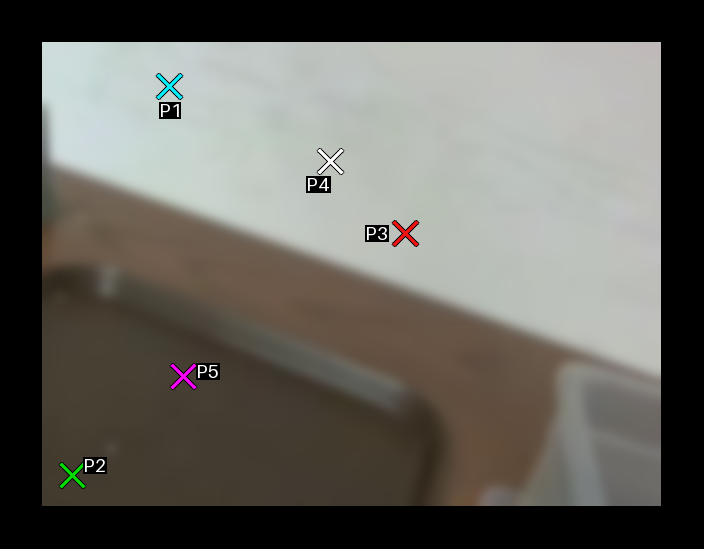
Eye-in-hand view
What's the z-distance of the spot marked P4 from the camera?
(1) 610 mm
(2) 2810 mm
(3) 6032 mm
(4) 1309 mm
1
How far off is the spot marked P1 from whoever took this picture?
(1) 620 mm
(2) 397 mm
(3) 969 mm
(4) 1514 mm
1
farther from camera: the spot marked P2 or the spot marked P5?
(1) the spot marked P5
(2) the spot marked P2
1
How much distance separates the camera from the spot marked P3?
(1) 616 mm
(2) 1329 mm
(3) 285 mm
1
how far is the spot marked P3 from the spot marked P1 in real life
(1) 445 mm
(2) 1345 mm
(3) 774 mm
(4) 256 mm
4
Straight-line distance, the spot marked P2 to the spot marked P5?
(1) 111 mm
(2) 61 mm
1
